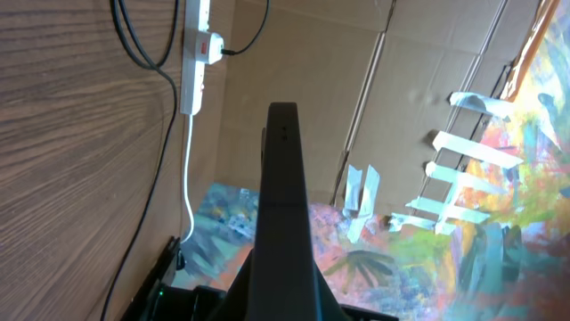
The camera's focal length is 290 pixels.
Identify the one closer to the camera: pixel <428, 281> or the socket at <198, 53>. Tell me briefly.
Between pixel <428, 281> and the socket at <198, 53>, the lens is nearest to the socket at <198, 53>.
Could you check if pixel <73, 218> is closer to the camera than 18 centimeters?
No.
Say how much deeper pixel <492, 302> sits than pixel <322, 95>. Tell me briefly.
Behind pixel <322, 95>, at a greater camera distance, sits pixel <492, 302>, by 34.1 centimeters.
Pixel <248, 85> is it farther from camera than pixel <61, 167>?
Yes.
What is the distance between the camera and pixel <215, 206>? Tell me briefly.
The depth of pixel <215, 206> is 111.0 centimeters.
